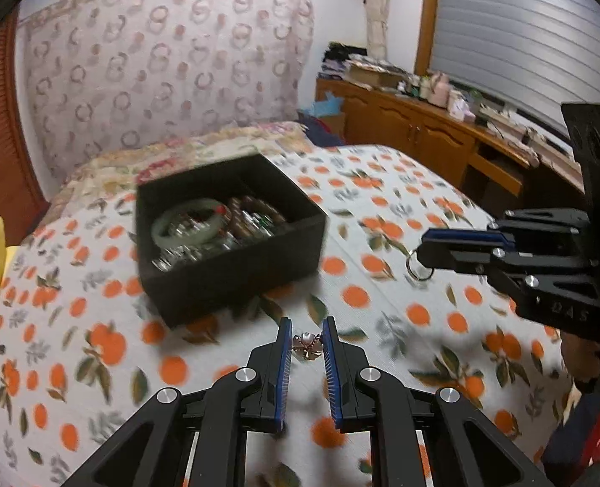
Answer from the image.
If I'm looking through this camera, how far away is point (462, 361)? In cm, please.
Close to 15.2 cm.
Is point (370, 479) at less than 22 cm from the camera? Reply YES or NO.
YES
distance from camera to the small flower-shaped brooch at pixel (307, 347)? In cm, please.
The depth is 12.3 cm.
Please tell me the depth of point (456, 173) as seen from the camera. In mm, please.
Estimated at 1169 mm.
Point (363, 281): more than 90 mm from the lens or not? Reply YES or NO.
YES
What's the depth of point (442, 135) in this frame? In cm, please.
Approximately 117.2 cm.
